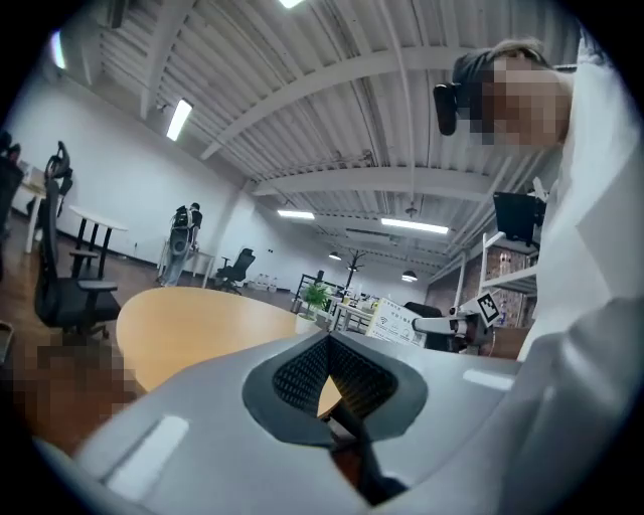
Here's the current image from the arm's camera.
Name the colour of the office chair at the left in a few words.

Black

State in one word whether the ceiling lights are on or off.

On

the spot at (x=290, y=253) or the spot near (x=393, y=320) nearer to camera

the spot near (x=393, y=320)

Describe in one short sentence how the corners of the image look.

The corners are darkened to black by the fisheye lens.

